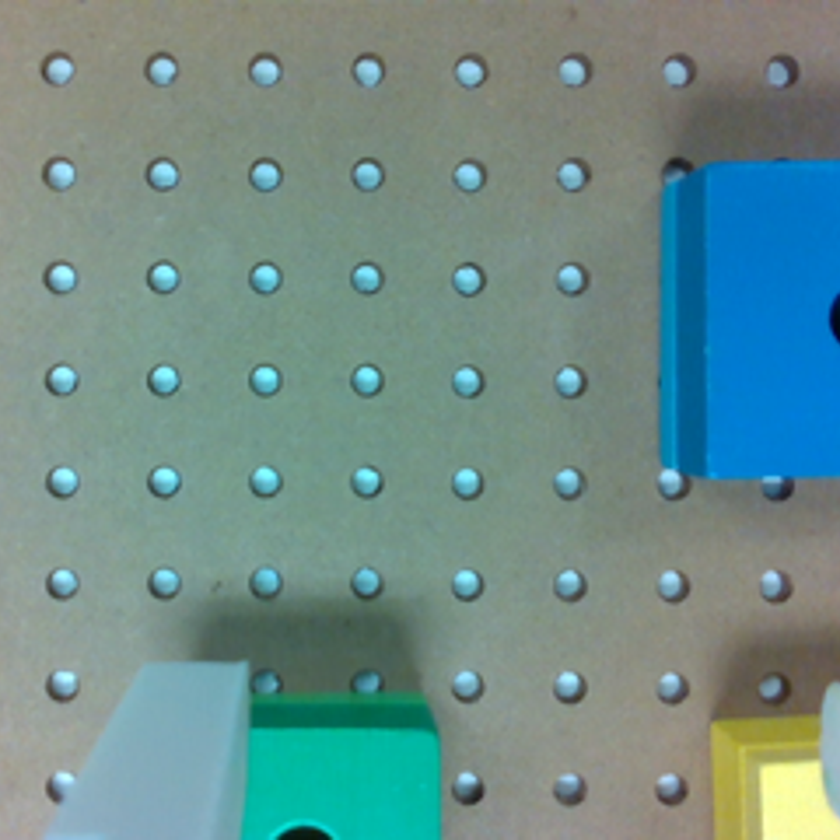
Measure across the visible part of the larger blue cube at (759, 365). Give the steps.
Physical size ≈ 6.8 cm
Opposite edges: (759, 162), (759, 477)
Apparent size = 477 - 162 = 315 px
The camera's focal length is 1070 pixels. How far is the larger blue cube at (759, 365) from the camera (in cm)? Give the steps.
Distance from the camera = focal length × physical size / apparent size = 1070 × 6.8 / 315 = 23.1 cm
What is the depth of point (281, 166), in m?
0.260
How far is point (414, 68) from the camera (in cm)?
26.0
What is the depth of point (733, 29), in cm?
26.0
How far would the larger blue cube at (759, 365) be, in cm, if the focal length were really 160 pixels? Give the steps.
Distance from the camera = focal length × physical size / apparent size = 160 × 6.8 / 315 = 3.5 cm
